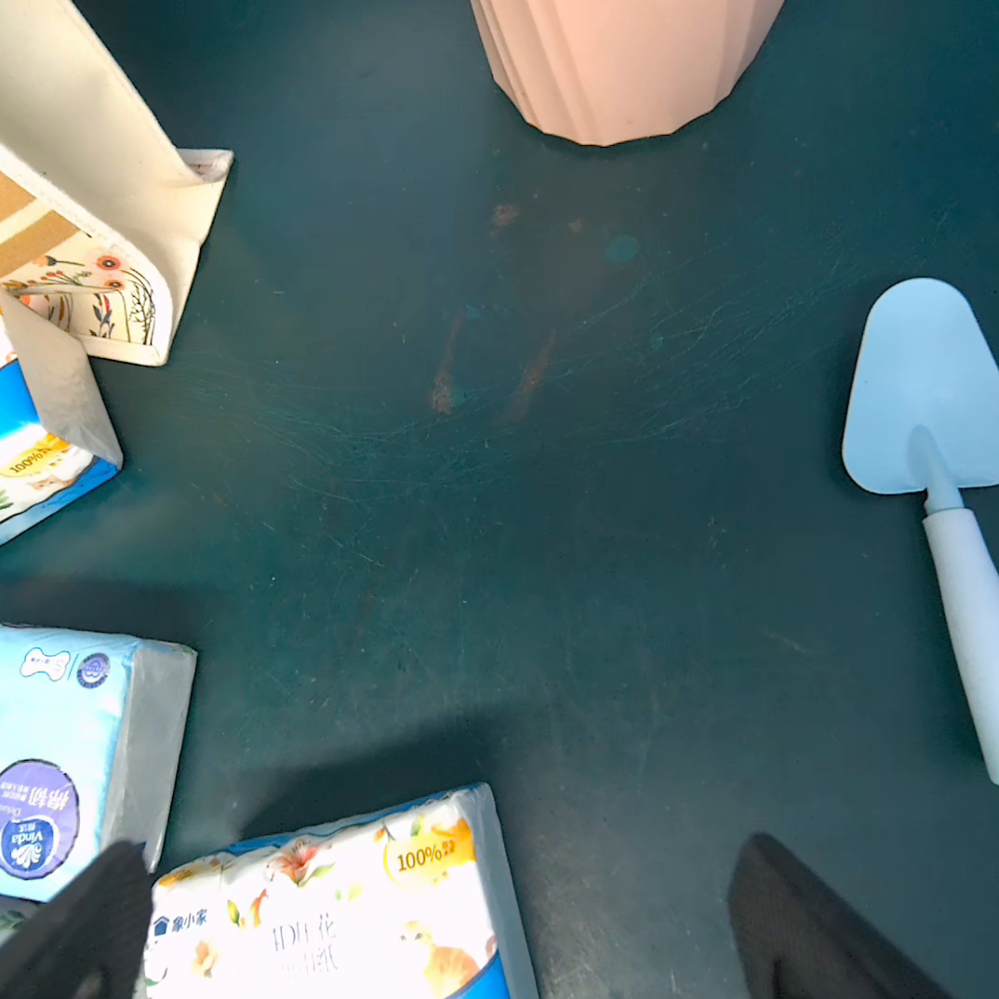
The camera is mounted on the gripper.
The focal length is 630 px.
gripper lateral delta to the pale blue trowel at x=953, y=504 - right: 228 mm
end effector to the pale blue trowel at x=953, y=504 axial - 188 mm
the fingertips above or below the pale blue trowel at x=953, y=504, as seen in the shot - below
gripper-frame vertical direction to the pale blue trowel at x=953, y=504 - down
